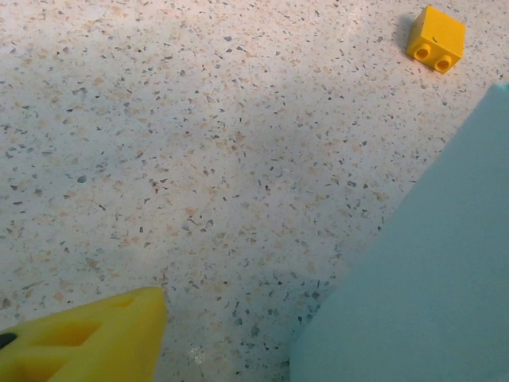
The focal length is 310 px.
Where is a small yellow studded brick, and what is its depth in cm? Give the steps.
Location: (436, 38)
Edge pixels: (412, 27), (463, 54)
Size in the image = sqrt((463 - 412)**2 + (54 - 27)**2) = 58 px
Physical size ~ 3.9 cm
Distance = focal length * physical size / size in the image = 310 * 3.9 / 58 = 20.8 cm
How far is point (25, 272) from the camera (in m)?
0.105
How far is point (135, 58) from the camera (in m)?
0.153
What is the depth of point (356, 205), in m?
0.150
